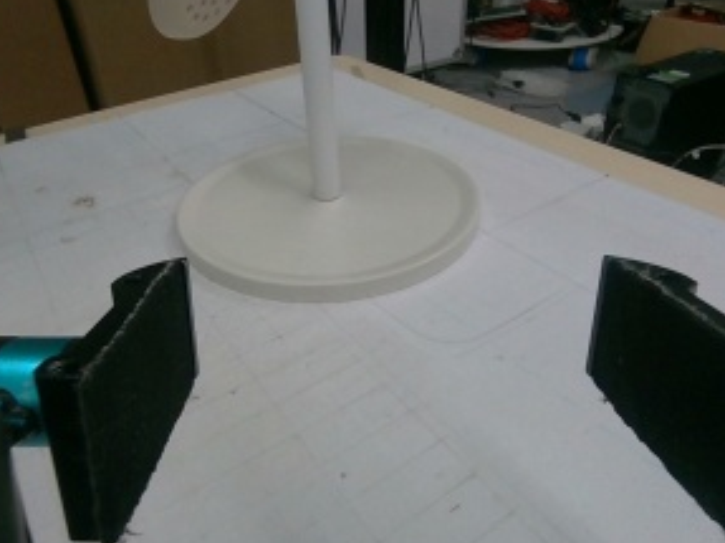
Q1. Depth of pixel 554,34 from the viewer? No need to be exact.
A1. About 275 cm from the camera.

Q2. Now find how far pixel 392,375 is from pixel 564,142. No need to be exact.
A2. Looks like 33 cm.

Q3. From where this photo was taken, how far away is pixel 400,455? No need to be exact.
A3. Somewhere near 23 cm.

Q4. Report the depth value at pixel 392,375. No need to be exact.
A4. Approximately 26 cm.

